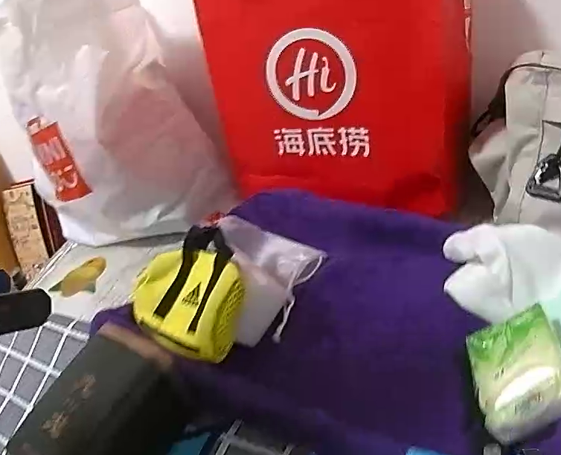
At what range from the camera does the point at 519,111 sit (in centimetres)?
33.8

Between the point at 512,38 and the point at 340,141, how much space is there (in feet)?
0.688

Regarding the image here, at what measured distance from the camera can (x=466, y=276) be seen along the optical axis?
283mm

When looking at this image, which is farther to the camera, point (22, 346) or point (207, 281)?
point (22, 346)

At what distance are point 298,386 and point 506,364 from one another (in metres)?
0.137

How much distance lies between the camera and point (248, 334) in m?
0.315

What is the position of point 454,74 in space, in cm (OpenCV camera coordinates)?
(13.5, -13.5, 35.4)

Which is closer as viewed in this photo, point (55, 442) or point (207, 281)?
point (55, 442)

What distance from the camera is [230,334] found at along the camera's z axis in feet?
0.984

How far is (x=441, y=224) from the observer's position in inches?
14.41

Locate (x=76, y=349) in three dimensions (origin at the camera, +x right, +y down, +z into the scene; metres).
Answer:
(-0.190, 0.094, 0.378)

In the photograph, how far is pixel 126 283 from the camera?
47.0 centimetres

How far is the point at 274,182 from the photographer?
1.559 ft

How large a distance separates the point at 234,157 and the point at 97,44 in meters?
0.195

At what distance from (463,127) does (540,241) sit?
0.159m

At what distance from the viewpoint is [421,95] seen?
0.351 m

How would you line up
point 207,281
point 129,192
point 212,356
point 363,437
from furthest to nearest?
point 129,192
point 207,281
point 212,356
point 363,437

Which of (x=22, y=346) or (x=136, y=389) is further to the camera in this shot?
(x=22, y=346)

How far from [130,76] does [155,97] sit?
0.039m

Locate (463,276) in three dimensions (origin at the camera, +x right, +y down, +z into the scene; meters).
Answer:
(0.120, 0.030, 0.285)

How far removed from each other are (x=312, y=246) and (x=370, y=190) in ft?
0.242

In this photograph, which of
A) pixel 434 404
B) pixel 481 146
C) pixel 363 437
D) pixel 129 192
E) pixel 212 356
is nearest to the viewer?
pixel 363 437

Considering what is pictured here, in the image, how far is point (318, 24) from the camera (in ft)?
1.174
